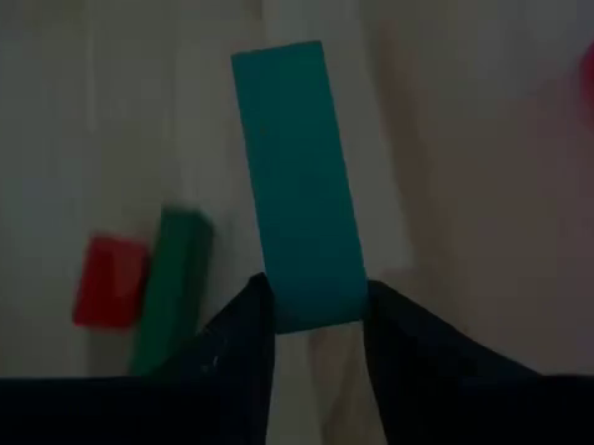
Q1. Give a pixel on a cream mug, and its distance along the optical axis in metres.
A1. I don't see a cream mug.

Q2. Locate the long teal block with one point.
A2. [298, 186]

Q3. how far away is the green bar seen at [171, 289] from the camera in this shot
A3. Roughly 0.142 metres.

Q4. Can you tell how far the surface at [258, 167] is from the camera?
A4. It's 0.101 metres away.

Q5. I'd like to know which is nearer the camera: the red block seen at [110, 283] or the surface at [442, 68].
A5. The red block seen at [110, 283] is the nearer one.

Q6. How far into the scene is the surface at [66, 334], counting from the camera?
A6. It's roughly 0.165 metres from the lens.

